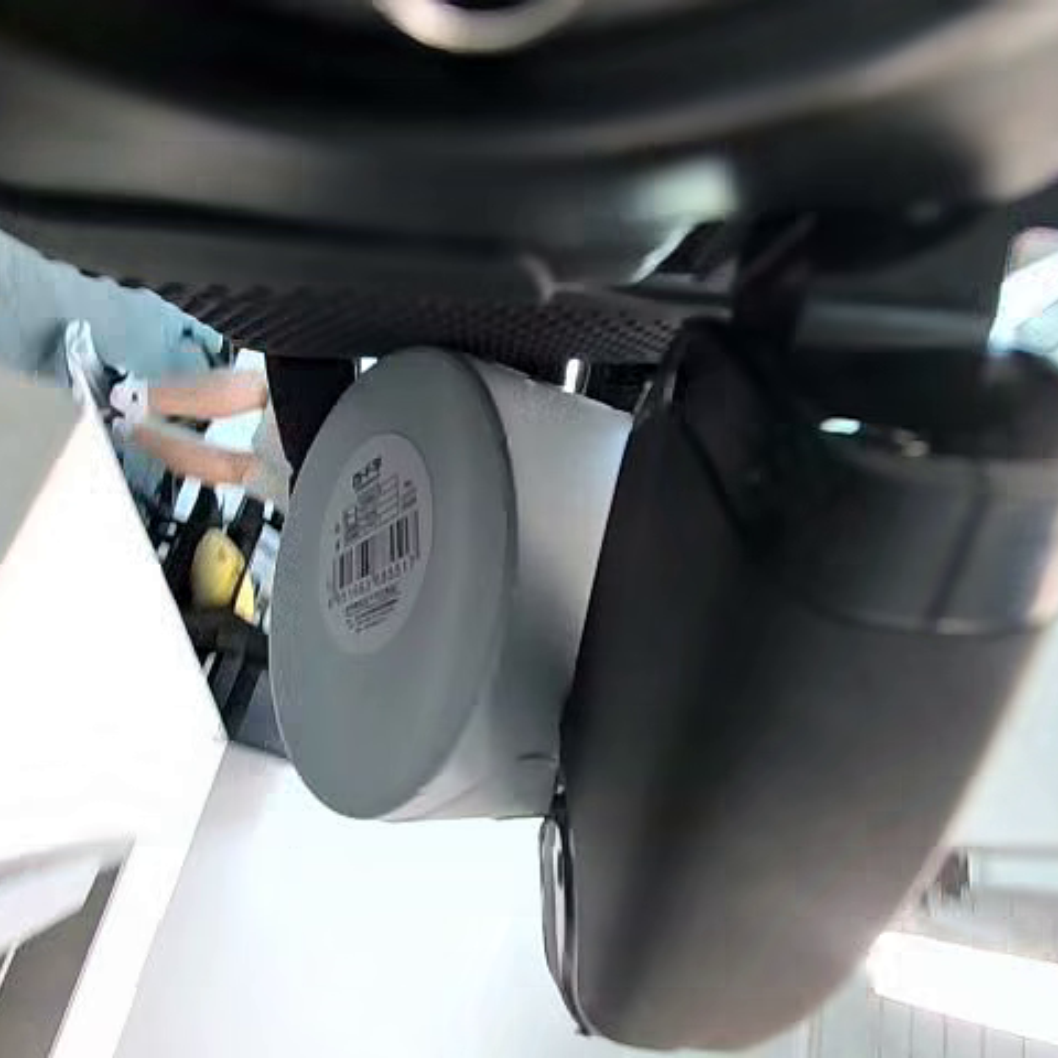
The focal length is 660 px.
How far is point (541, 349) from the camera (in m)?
0.093
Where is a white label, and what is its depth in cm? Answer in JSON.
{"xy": [378, 541], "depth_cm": 9.3}
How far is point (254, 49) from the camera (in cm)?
3.9
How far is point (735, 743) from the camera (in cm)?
5.0
